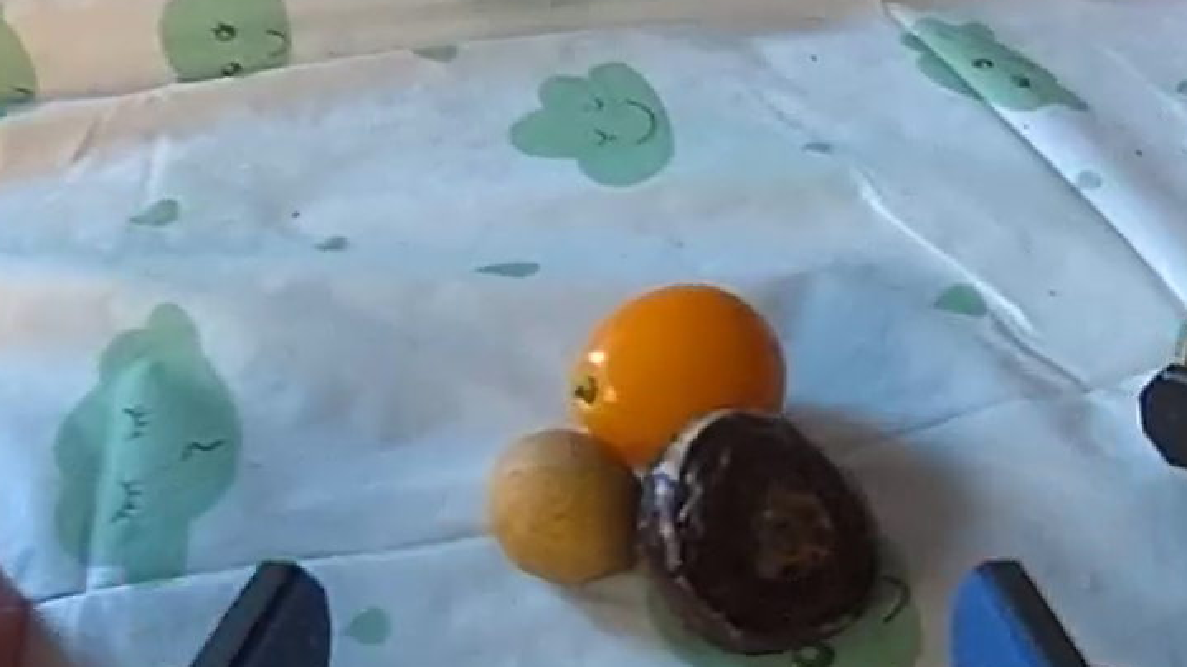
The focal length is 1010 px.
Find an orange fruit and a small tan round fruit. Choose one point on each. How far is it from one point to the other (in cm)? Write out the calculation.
Orange fruit: at (677, 368), depth ≈ 16.7 cm
Small tan round fruit: at (565, 506), depth ≈ 15.8 cm
Gap in the image plane ≈ 2.8 cm
Depth gap = 16.7 - 15.8 = 0.9 cm
Total distance = √(gap in the image plane² + depth gap²) = √(2.8² + 0.9²) = 2.9 cm
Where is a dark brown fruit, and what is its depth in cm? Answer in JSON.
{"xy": [760, 530], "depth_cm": 14.8}
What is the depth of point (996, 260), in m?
0.226
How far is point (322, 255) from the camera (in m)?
0.234
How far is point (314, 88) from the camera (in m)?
0.293
